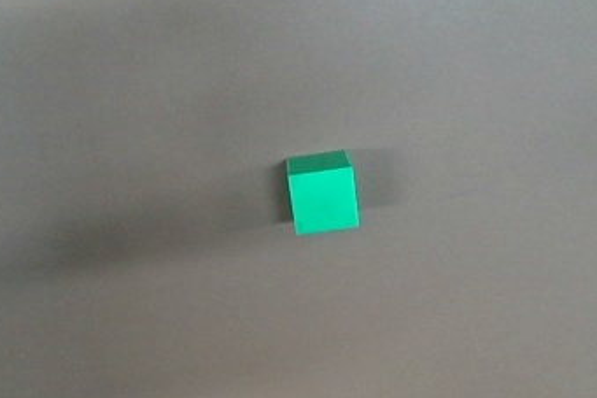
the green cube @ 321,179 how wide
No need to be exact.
4 cm
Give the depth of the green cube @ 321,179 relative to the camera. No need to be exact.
37 cm
